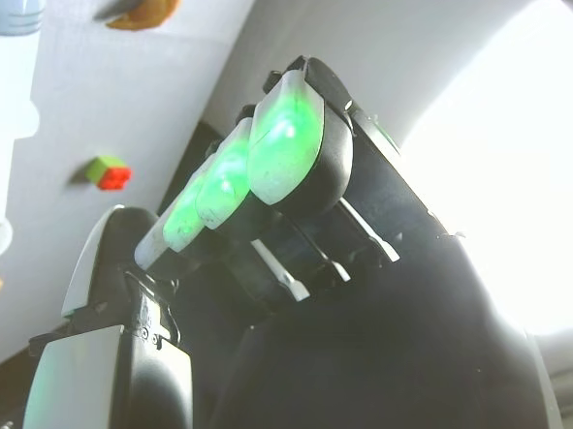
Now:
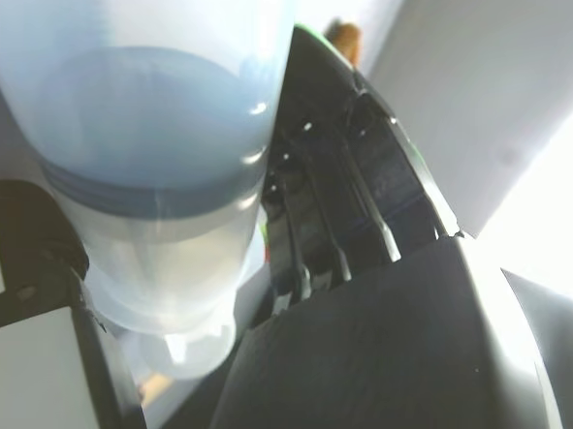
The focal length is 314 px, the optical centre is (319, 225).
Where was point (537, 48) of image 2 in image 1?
[399, 51]
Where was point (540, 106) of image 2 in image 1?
[399, 103]
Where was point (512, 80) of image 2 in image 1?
[378, 76]
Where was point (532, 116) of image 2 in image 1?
[393, 112]
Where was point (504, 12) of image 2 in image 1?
[375, 12]
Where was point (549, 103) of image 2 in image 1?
[406, 102]
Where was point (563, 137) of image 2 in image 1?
[416, 135]
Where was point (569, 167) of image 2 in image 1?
[420, 163]
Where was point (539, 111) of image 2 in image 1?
[398, 109]
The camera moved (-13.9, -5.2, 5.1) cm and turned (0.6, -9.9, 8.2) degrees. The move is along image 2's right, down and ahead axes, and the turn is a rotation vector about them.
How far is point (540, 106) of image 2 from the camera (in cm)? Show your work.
Match in image 1: (399, 103)
Lens distortion: small
With the camera's turn undone = (399, 103) rotated by (-0.6, 9.9, -8.2) degrees = (440, 85)
Parallax in x = 440 - 540 = -100 px
Pixels from centre = 440 - 319 = 121 px
Depth = (focal length * move right - pixels from centre * move ahead) / parallax = (314 * (-13.9) - 121 * 5.1) / (-100) = (-4364.6 - 617.1) / (-100) = -4981.7 / (-100) = 49.8 cm
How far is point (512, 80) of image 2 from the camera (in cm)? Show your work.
Match in image 1: (378, 76)
Lens distortion: small
With the camera's turn undone = (378, 76) rotated by (-0.6, 9.9, -8.2) degrees = (413, 63)
Parallax in x = 413 - 512 = -99 px
Pixels from centre = 413 - 319 = 94 px
Depth = (focal length * move right - pixels from centre * move ahead) / parallax = (314 * (-13.9) - 94 * 5.1) / (-99) = (-4364.6 - 479.4) / (-99) = -4844 / (-99) = 48.9 cm
